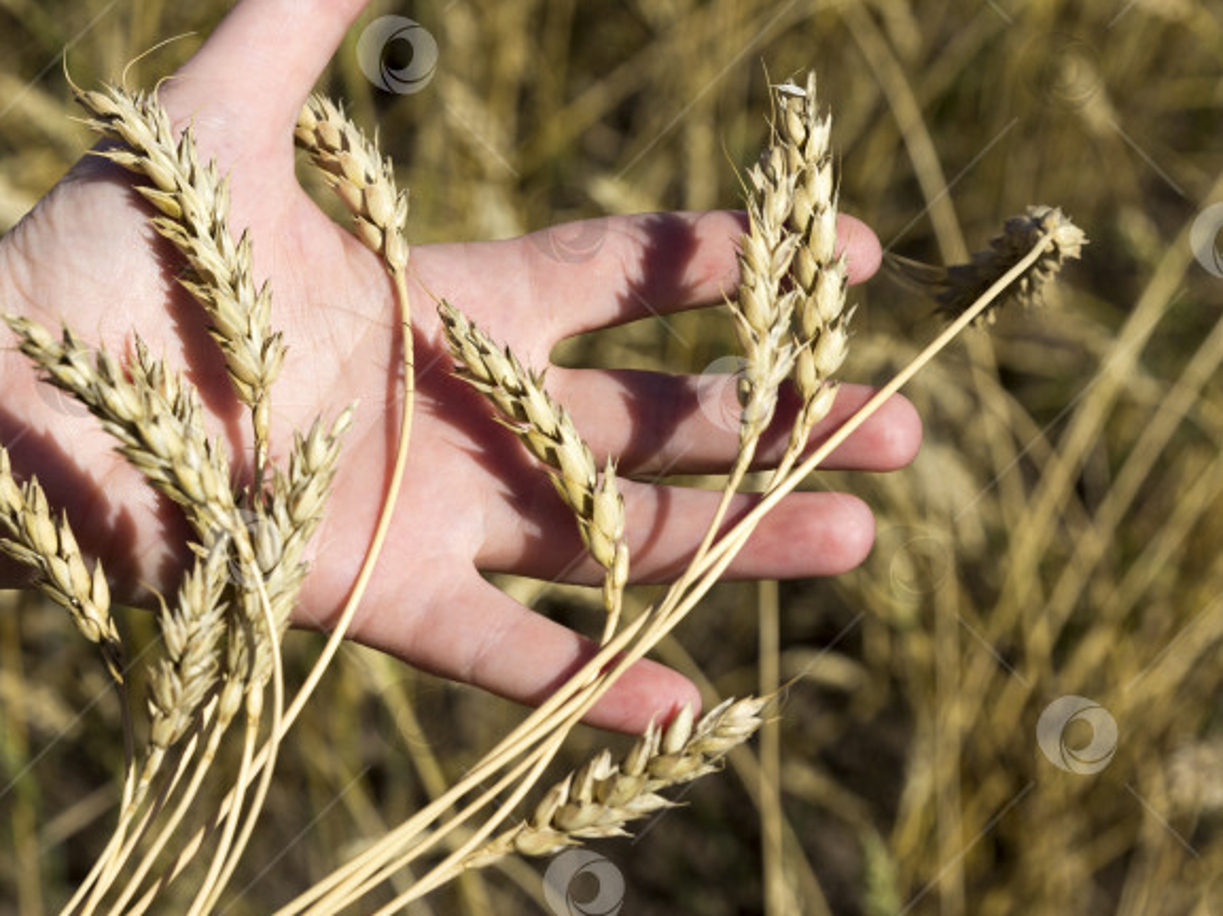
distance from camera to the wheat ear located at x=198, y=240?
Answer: About 29.1 centimetres.
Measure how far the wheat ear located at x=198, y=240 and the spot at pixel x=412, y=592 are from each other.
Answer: About 10.9 centimetres.
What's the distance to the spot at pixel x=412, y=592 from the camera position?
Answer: About 36.9 centimetres.
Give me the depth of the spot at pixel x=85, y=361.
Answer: About 26.7 centimetres.
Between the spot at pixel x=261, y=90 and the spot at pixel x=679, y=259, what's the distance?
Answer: About 9.6 centimetres.
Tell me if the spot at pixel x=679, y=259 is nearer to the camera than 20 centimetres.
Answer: No.
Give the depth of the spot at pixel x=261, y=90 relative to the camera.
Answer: About 35.8 centimetres.
